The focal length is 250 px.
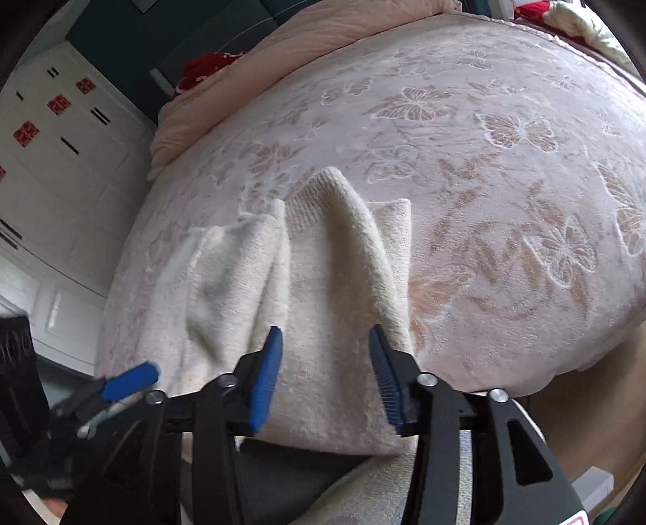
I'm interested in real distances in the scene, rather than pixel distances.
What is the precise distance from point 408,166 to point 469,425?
29.0cm

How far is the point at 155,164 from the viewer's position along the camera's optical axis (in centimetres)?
96.3

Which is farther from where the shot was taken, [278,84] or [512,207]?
[278,84]

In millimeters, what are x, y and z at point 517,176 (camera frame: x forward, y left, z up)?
(207, -218, 108)

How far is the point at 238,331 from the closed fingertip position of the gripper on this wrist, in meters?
0.103

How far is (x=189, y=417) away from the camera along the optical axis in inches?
2.50

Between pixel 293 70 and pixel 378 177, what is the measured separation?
0.894 metres

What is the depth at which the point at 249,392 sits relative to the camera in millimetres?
77

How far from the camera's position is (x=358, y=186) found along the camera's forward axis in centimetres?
30.3

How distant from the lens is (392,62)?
473 mm

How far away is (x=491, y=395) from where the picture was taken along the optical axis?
61mm

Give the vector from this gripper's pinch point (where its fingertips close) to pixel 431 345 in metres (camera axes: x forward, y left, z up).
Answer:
(0.058, -0.087, -0.024)

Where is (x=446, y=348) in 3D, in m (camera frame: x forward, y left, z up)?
(0.180, -0.099, -0.062)

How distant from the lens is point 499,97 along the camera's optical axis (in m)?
0.268

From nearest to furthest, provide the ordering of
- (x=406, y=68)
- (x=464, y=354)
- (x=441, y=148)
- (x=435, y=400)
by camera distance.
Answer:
1. (x=435, y=400)
2. (x=464, y=354)
3. (x=441, y=148)
4. (x=406, y=68)

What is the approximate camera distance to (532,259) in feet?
0.556

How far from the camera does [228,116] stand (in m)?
0.845

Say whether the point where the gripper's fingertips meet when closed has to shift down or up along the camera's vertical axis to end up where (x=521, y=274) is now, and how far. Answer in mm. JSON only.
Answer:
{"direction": "up", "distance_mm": 34}

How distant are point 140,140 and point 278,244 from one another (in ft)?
7.141

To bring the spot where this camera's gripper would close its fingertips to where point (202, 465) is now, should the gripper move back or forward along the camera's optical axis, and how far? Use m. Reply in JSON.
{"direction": "back", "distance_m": 0.086}

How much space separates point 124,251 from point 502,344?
1093 millimetres

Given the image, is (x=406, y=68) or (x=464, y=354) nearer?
(x=464, y=354)

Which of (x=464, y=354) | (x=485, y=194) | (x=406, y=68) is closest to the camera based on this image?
(x=464, y=354)

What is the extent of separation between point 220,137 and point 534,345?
946mm

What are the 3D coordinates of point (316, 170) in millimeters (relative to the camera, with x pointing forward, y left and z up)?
(362, 12, 154)

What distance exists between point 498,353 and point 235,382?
0.612ft

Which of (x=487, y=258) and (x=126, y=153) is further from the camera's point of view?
(x=126, y=153)
